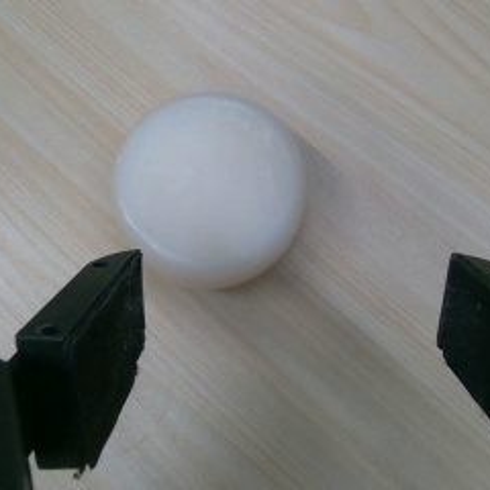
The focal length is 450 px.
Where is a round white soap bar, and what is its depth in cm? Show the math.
Position in the image: (211, 172)
Endpoints: (210, 94), (210, 286)
Size in pixels = 286 - 94 = 192 px
Real size ≈ 6.3 cm
Depth = focal length · real size / size in pixels = 450 · 6.3 / 192 = 14.8 cm
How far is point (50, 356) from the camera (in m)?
0.065
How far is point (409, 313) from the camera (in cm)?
17.0
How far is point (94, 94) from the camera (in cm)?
18.5
